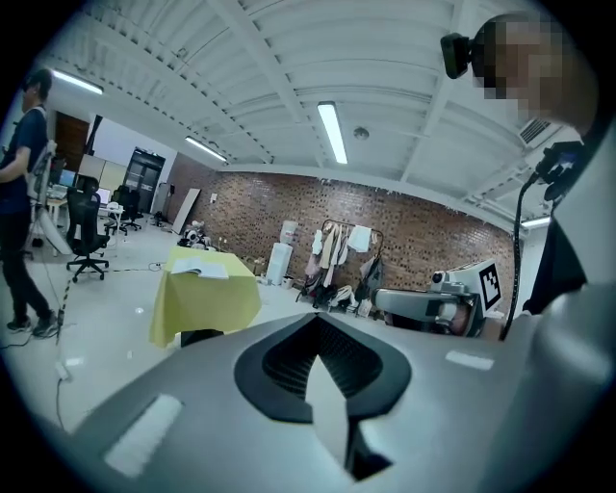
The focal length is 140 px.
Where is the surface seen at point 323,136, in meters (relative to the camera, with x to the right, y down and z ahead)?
(0.226, -1.961, 2.278)

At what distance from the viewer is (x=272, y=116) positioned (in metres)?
1.949

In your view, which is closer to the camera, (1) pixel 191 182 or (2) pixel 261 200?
(2) pixel 261 200

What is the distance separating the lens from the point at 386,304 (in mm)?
162

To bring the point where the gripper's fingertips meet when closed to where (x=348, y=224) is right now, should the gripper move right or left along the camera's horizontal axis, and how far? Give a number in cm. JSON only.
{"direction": "right", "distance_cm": 64.3}

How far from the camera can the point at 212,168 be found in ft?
14.315

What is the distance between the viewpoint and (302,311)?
2.188 m

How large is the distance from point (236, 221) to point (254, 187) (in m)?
1.072

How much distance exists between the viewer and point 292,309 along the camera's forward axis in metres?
2.155

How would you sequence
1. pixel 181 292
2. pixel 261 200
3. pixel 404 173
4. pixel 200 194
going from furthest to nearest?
1. pixel 200 194
2. pixel 261 200
3. pixel 404 173
4. pixel 181 292

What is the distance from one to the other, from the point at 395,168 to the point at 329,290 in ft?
8.804

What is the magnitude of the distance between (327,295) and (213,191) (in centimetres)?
482.8

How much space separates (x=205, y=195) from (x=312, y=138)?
14.099 feet

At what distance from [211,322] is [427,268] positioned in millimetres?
3240

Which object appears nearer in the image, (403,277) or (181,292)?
(181,292)

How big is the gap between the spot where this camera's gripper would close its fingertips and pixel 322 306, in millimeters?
2587

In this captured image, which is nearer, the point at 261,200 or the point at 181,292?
the point at 181,292

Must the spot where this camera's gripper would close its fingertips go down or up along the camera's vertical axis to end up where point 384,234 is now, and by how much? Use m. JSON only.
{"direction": "up", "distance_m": 0.241}

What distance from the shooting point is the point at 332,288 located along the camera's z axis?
2437 millimetres

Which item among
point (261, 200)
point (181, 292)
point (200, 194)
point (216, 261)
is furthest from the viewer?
point (200, 194)

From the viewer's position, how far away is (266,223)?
3.409 m

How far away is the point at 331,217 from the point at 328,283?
52.89 inches

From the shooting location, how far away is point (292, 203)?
323.2 cm

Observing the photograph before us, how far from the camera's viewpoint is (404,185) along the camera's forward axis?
97.86 inches

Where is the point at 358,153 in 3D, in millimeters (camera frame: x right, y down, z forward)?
(901, -1740, 2452)

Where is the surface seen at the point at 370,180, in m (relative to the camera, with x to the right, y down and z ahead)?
(1.196, -1.303, 2.713)

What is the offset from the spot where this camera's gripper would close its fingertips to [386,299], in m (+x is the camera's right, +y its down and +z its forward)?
(0.086, 0.016, 0.054)
